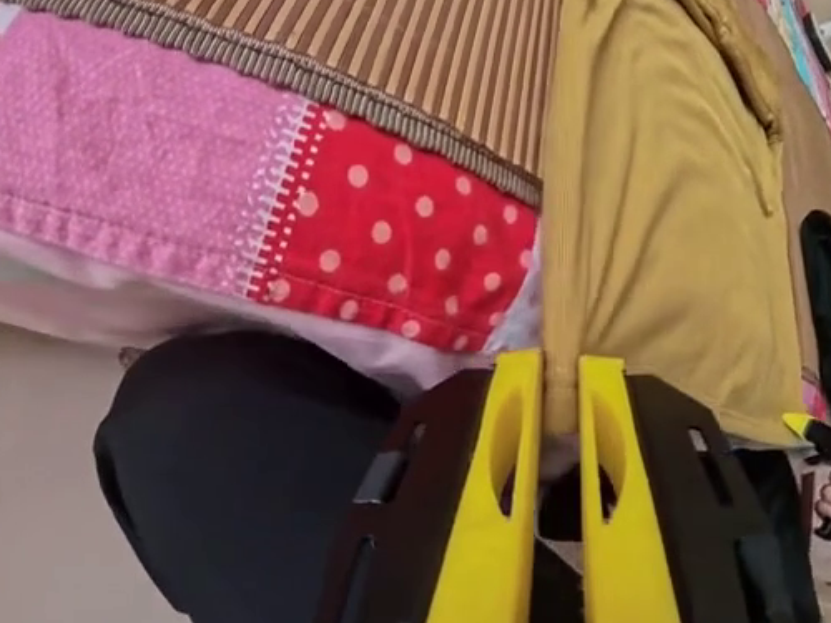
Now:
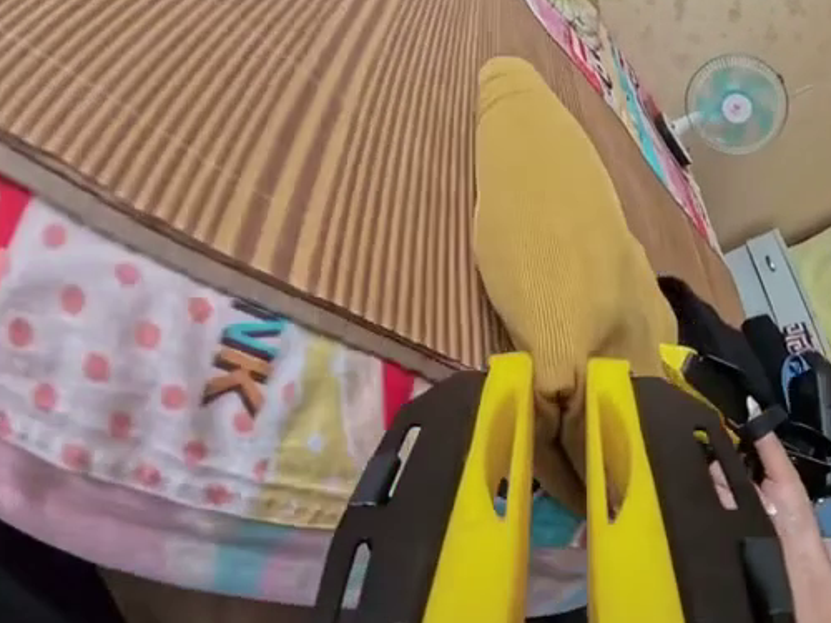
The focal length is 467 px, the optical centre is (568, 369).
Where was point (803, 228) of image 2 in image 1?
out of view
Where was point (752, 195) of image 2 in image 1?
out of view
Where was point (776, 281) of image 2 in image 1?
out of view
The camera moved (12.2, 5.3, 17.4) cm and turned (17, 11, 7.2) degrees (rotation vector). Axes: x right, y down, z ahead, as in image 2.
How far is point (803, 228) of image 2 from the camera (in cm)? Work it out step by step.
Match in image 1: out of view, so can't triangulate
Estimated depth ≈ 286.8 cm
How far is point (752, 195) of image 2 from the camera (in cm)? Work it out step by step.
Match in image 1: out of view, so can't triangulate
Estimated depth ≈ 258.4 cm
